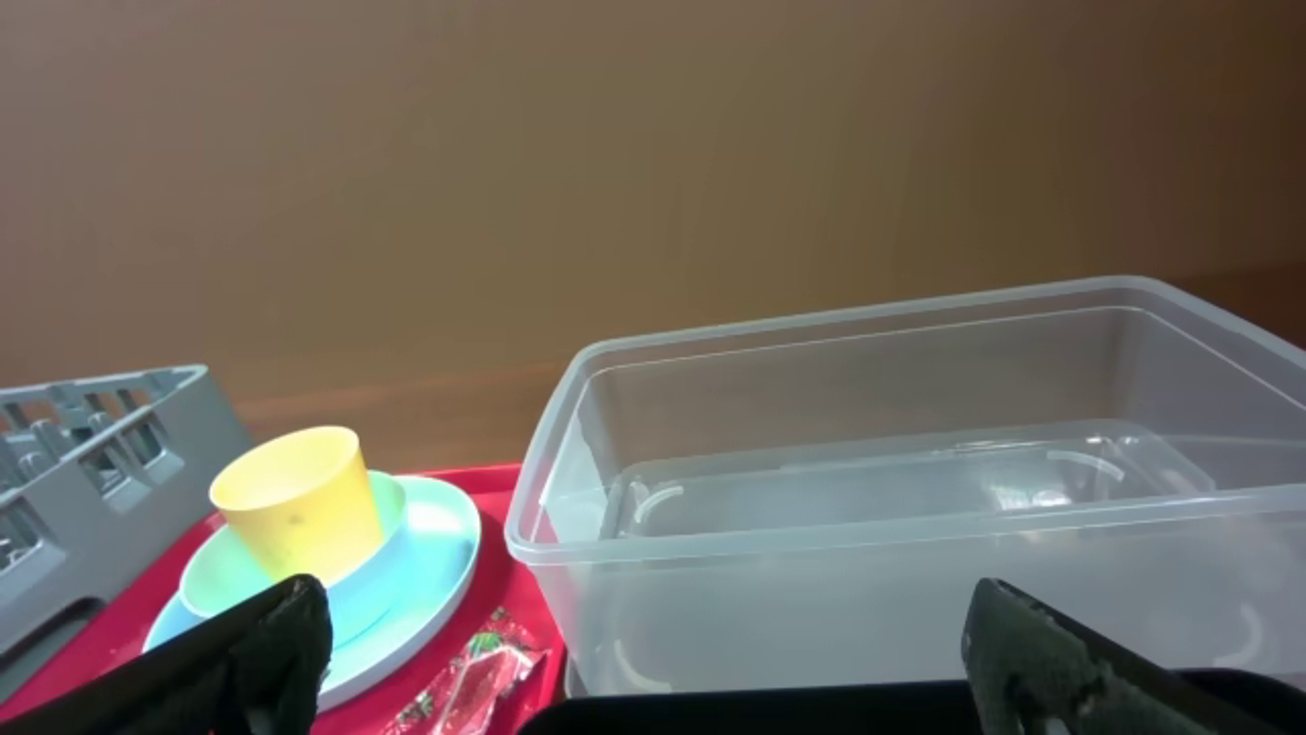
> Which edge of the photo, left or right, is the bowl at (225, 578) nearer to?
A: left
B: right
A
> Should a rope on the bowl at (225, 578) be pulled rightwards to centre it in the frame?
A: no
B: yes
B
